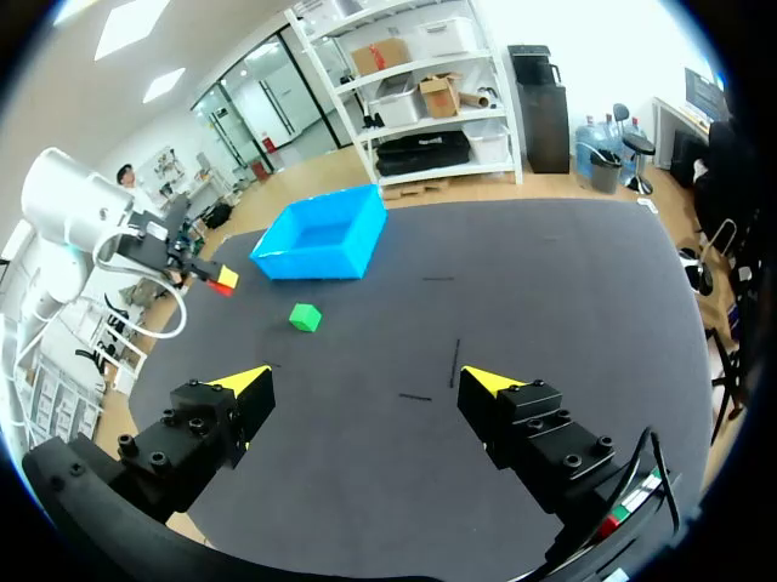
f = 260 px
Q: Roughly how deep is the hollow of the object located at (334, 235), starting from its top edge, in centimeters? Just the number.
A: 7.1
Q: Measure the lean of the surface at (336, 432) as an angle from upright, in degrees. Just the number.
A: 90
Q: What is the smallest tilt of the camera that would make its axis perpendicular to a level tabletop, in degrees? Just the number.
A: 43
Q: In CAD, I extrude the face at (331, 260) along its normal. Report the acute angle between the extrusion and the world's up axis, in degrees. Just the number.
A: 87
